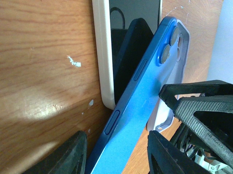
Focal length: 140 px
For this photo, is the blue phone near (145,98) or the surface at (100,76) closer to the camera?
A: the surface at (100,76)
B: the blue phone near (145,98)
A: the surface at (100,76)
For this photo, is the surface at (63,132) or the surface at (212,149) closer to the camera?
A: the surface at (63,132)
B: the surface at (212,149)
A: the surface at (63,132)
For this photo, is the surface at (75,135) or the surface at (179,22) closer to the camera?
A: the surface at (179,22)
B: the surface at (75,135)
B: the surface at (75,135)
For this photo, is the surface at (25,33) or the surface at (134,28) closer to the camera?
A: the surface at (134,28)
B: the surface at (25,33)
B: the surface at (25,33)
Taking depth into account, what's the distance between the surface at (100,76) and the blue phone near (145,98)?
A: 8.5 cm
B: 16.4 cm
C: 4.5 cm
C: 4.5 cm
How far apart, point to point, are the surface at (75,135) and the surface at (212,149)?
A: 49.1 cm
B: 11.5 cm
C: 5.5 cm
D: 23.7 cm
B: 11.5 cm
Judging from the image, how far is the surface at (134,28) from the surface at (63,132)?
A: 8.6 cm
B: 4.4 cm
A: 8.6 cm
